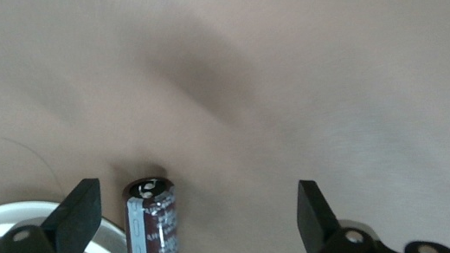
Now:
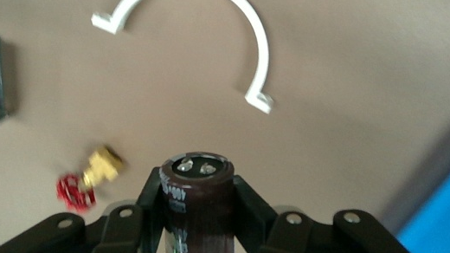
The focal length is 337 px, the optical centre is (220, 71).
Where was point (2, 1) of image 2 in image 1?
out of view
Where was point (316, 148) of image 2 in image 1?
out of view
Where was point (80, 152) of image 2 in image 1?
out of view
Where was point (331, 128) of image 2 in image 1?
out of view
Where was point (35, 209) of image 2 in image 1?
out of view
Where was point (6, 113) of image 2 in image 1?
out of view
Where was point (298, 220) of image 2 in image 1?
on the gripper
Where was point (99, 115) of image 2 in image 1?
out of view
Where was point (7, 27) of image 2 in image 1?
out of view
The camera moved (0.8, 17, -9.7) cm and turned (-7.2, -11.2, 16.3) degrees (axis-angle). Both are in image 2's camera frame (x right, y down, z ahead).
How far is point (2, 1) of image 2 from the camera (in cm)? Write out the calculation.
Match in image 1: out of view, so can't triangulate
Depth by eye ~ 36.0 cm
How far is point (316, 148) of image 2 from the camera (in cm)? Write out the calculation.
Match in image 1: out of view, so can't triangulate
Depth by eye ~ 37.5 cm
